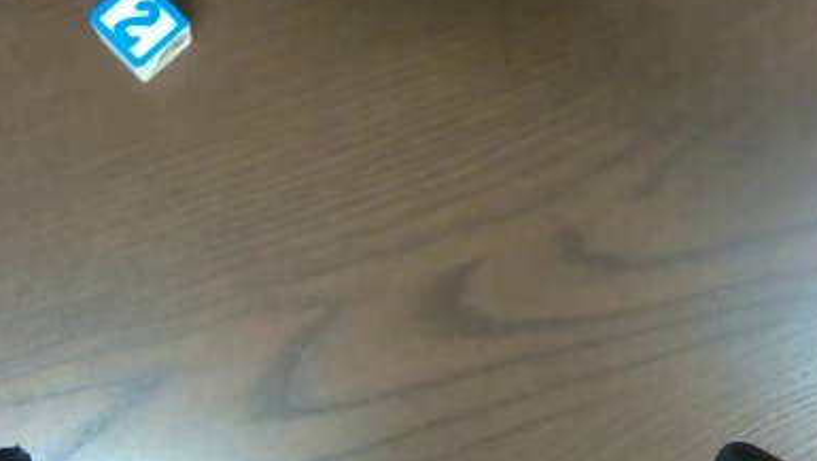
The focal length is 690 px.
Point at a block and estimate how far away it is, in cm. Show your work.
Pixel: (141, 24)
Opposite edges: (114, 53), (168, 2)
Size in pixels = √((168 - 114)² + (53 - 2)²) = 74 px
Physical size ≈ 3.1 cm
Distance = focal length · physical size / size in pixels = 690 · 3.1 / 74 = 28.9 cm
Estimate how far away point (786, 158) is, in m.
0.39
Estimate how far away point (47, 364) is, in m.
0.31
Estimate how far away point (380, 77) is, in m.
0.34
